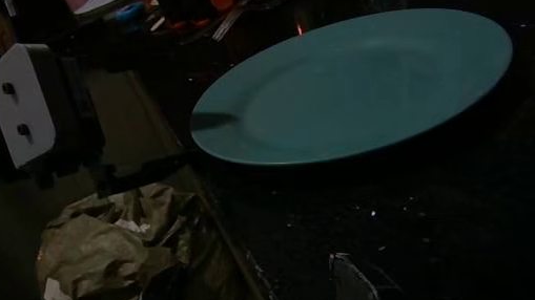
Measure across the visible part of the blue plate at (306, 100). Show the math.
Real size ≈ 21.4 cm
Edges: (192, 134), (510, 41)
Size in pixels = √((510 - 192)² + (134 - 41)²) = 331 px
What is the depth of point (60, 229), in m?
1.00
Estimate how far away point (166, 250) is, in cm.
92.1
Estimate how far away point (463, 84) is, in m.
0.26
